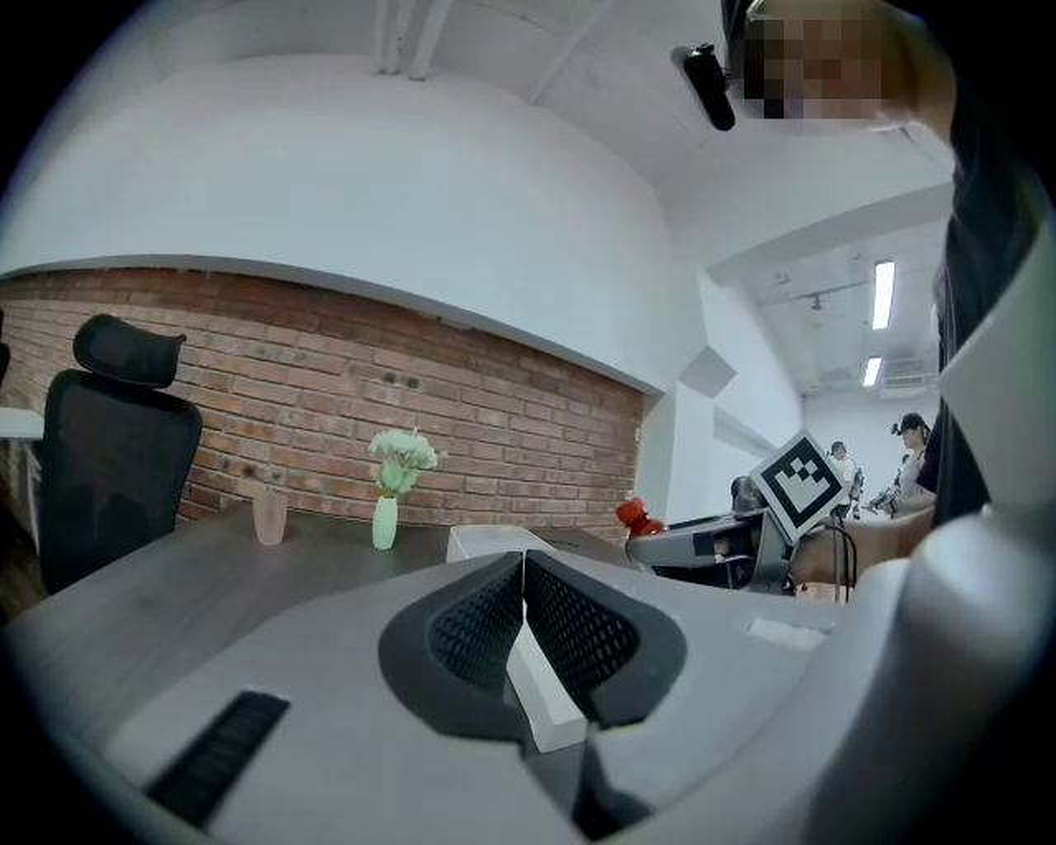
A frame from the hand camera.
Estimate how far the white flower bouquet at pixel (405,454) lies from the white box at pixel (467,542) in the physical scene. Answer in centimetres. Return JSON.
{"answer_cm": 24.9}

